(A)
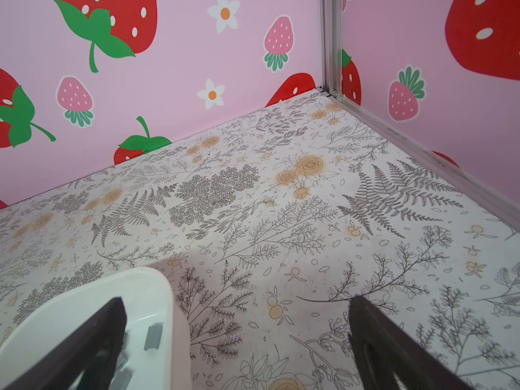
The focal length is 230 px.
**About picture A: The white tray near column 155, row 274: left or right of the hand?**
left

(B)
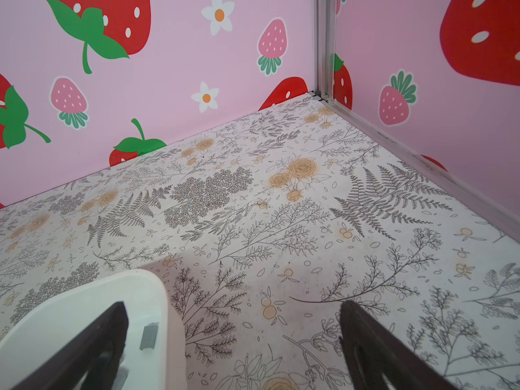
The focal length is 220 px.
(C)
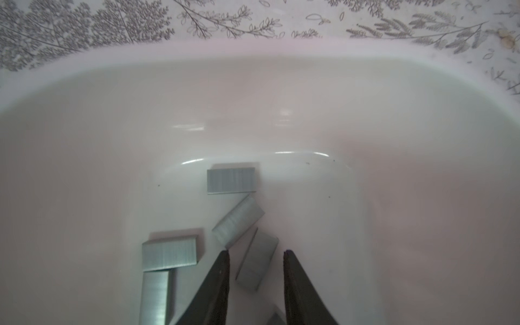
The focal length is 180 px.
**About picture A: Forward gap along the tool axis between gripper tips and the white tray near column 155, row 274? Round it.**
approx. 9 cm

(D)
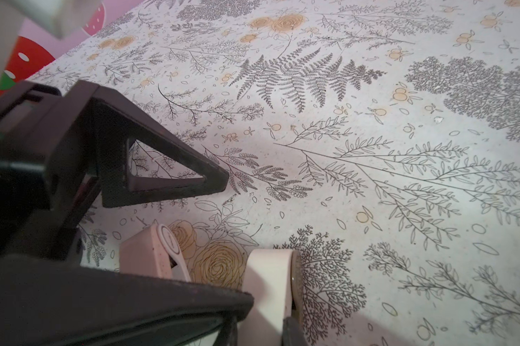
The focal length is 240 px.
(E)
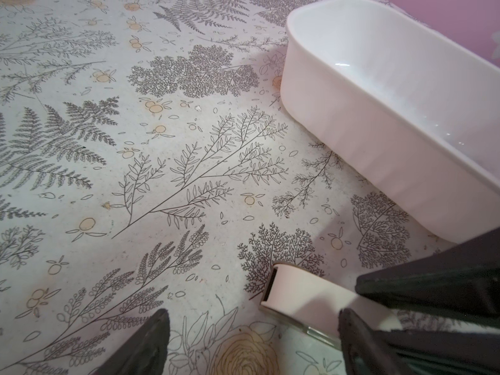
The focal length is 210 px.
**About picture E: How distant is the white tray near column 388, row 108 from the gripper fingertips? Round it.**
approx. 14 cm

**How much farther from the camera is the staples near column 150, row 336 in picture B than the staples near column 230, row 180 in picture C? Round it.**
12 cm

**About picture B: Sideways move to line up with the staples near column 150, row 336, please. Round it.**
left by 8 cm

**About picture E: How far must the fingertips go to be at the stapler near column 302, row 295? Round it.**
approx. 3 cm

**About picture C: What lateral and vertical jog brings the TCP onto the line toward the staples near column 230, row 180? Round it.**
left by 1 cm, then up by 3 cm

